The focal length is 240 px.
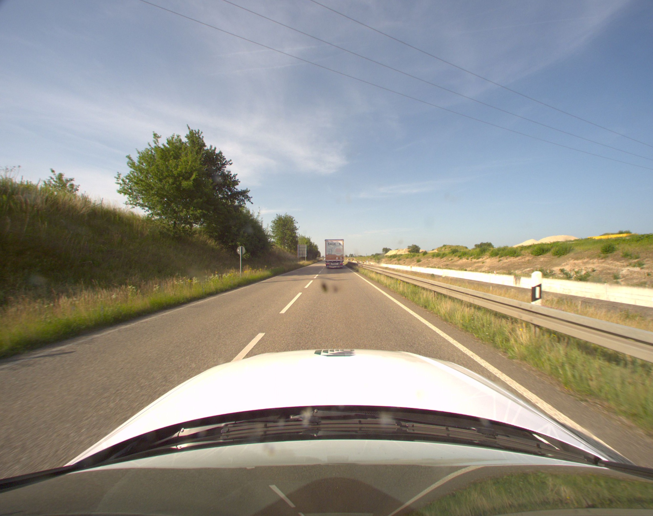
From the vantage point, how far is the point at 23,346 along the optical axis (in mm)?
4443

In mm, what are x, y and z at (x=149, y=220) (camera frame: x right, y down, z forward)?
(-13382, -2620, 18004)

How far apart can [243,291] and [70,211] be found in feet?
31.1

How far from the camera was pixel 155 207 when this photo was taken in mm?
20807

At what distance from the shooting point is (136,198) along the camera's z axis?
1948cm

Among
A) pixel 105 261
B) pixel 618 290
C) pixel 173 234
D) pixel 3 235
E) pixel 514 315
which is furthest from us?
pixel 618 290

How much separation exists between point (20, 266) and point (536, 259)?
73.3 meters

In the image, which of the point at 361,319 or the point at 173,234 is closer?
the point at 361,319

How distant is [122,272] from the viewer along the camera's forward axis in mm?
11292

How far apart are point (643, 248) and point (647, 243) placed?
5.38 feet

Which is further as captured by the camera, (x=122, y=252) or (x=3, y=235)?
(x=122, y=252)

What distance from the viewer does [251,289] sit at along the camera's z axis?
13.2 meters

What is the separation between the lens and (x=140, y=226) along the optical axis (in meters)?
17.2

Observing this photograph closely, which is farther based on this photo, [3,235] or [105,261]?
[105,261]

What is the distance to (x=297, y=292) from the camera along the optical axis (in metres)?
11.0

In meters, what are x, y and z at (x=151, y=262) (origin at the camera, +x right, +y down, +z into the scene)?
(-9.97, 0.34, 13.53)

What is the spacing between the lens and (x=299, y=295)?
10.3m

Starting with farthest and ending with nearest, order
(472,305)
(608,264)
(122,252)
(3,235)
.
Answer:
(608,264) → (122,252) → (3,235) → (472,305)

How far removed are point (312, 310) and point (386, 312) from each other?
2.15 metres

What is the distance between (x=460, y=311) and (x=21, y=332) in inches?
351

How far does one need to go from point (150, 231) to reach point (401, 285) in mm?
17306

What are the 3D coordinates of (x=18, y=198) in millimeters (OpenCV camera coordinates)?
(-14537, -2673, 11373)

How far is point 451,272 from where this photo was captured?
6375 centimetres
